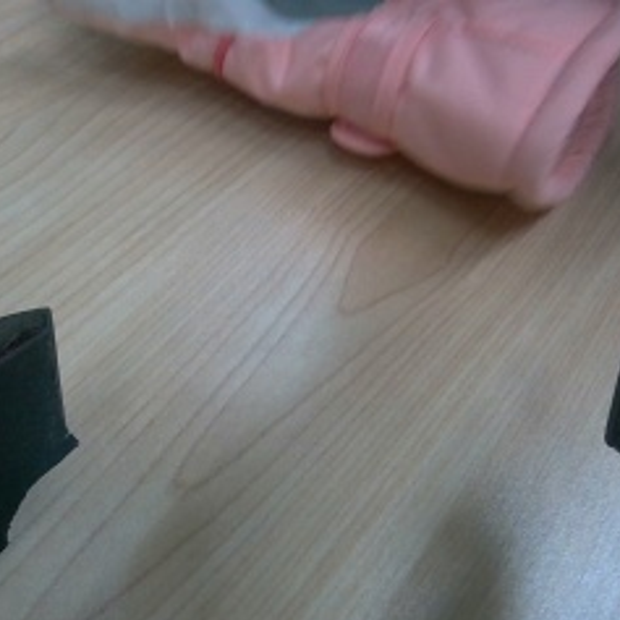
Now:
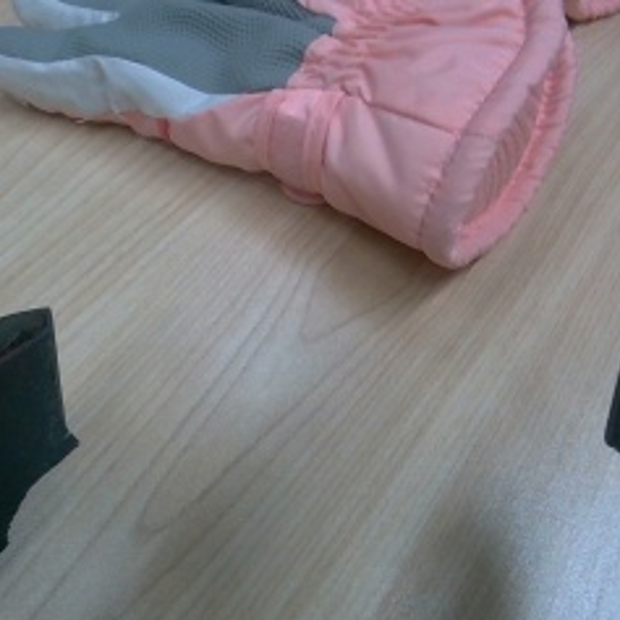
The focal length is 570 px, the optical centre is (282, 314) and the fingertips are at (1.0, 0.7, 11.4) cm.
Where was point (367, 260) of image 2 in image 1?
[420, 225]
